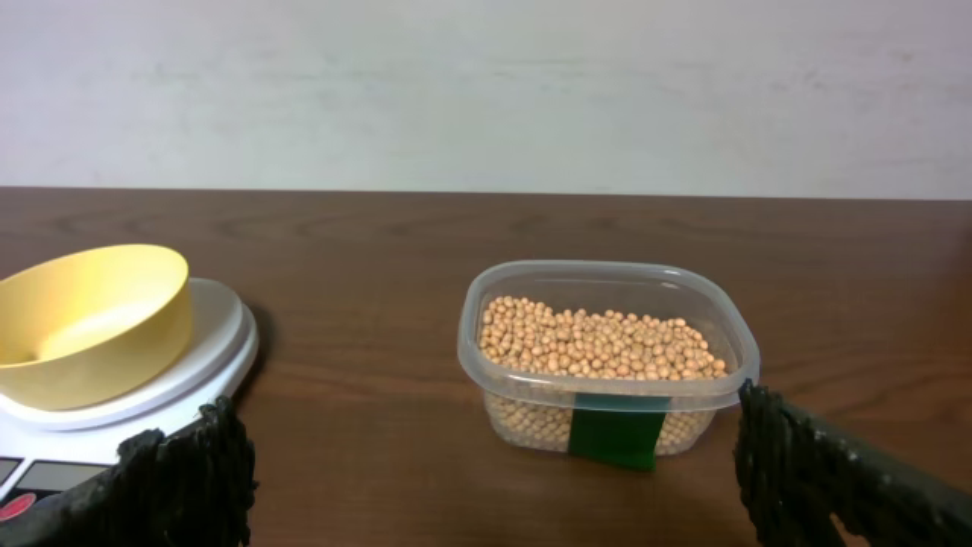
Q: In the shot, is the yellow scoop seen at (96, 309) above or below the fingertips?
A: In the shot, the yellow scoop seen at (96, 309) is above the fingertips.
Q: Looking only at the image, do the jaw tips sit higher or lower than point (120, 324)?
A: The jaw tips are lower in the image.
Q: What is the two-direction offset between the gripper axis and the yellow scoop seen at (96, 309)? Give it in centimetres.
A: It's 25.6 centimetres to the left and 8.6 centimetres down in the gripper's frame.
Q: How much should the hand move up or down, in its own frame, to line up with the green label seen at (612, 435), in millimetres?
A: For the arm to point straight at the green label seen at (612, 435), its up/down shift in the tool frame is 118 millimetres down.
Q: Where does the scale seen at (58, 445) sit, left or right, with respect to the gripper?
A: I'd say left.
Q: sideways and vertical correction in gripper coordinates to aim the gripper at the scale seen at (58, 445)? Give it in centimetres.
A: The alignment correction needed for the scale seen at (58, 445) in the tool frame is 23.5 centimetres to the left and 13.0 centimetres down.
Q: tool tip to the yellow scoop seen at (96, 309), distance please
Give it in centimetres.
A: Looks like 34.3 centimetres.
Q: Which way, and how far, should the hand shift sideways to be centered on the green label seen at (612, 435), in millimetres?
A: Looks like 70 millimetres to the right.
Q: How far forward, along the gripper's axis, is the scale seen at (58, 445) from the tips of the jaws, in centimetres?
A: Looks like 13.2 centimetres.
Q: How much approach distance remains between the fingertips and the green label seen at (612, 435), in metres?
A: Roughly 0.132 metres.
